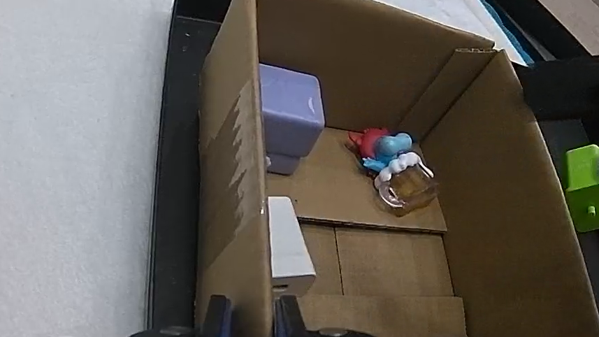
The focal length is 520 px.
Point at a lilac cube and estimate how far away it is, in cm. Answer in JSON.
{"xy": [290, 118], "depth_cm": 25.4}
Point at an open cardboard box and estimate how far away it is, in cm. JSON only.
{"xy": [505, 207], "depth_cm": 25.6}
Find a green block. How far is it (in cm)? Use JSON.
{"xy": [589, 189], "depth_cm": 34.2}
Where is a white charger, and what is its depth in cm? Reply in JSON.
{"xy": [289, 239], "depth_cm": 24.2}
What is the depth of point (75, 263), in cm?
23.6
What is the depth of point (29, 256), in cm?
22.9
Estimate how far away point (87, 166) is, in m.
0.264
